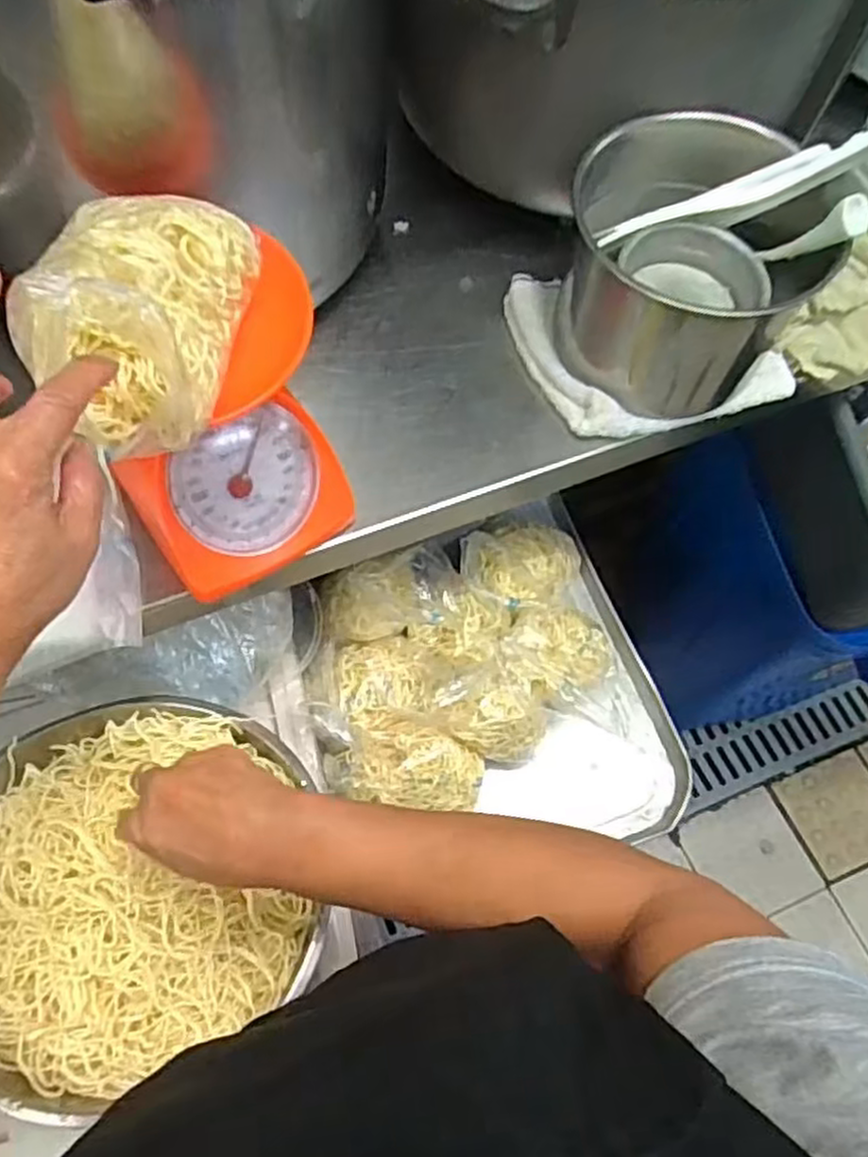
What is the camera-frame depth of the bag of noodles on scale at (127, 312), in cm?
39.2
